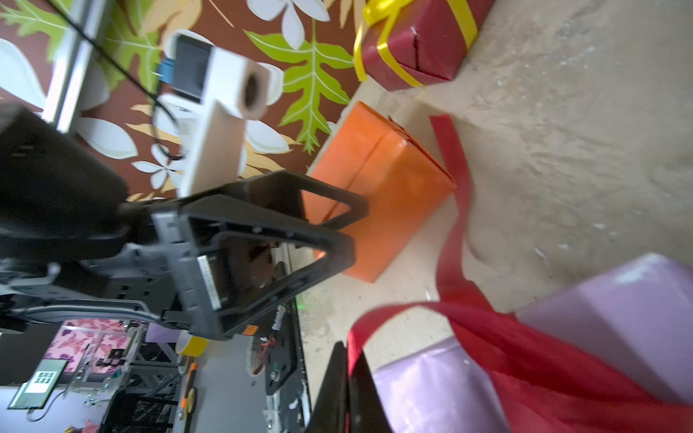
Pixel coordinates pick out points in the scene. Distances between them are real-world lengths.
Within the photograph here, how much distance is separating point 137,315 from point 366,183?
0.327m

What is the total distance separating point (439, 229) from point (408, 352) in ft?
0.349

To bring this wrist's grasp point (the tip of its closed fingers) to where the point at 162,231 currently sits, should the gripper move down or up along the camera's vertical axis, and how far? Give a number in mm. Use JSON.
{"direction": "up", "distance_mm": 43}

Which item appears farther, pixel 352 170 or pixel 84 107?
pixel 84 107

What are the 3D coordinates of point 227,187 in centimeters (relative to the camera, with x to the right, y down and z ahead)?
(-7.9, -1.8, 16.4)

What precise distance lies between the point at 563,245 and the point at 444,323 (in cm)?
9.5

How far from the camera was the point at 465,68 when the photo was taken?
27.8 centimetres

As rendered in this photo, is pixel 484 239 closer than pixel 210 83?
No

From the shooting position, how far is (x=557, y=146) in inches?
6.94

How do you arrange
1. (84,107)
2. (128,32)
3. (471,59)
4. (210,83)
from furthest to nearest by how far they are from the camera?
1. (84,107)
2. (128,32)
3. (471,59)
4. (210,83)

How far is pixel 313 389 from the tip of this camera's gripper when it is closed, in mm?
242

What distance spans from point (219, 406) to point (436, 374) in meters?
0.529

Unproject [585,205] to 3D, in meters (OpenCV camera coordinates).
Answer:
(0.151, -0.006, 0.152)

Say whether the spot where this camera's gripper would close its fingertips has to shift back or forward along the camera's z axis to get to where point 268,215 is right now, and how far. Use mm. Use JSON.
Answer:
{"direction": "forward", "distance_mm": 26}

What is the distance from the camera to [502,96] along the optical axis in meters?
0.228

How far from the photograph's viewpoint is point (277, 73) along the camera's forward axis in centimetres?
49.9

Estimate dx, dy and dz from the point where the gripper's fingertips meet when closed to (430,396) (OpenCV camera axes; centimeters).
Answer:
(3.8, 2.4, 1.3)

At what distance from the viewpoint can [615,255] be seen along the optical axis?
135 millimetres

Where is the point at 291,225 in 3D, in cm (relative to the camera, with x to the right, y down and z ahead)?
(-2.6, 0.5, 12.0)

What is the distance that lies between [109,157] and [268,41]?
1.242 feet

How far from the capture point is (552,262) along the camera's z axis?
155 millimetres

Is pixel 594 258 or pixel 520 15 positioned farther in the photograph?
pixel 520 15

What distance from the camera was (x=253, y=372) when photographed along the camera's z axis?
0.401m

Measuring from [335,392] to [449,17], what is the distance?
1.054ft

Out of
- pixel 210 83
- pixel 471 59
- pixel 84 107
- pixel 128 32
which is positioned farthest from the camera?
pixel 84 107

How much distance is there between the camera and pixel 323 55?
1.673ft

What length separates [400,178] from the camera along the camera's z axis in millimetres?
206
